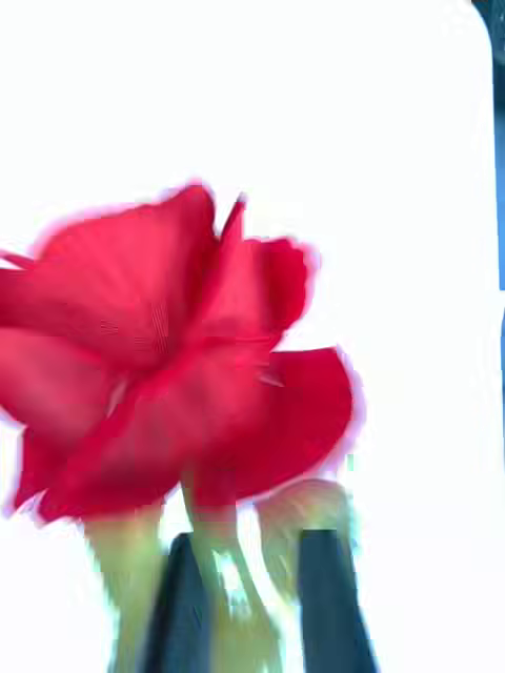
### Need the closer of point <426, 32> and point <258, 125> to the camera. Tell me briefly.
Point <258, 125> is the nearer one.

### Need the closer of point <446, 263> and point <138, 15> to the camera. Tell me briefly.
Point <138, 15> is the nearer one.

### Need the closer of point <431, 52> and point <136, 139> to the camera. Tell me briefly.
Point <136, 139> is the nearer one.

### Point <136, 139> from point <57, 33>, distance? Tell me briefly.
74 mm or so.

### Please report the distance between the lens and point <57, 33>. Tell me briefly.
249 mm, roughly.

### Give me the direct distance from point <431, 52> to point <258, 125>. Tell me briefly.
I get 187 mm.

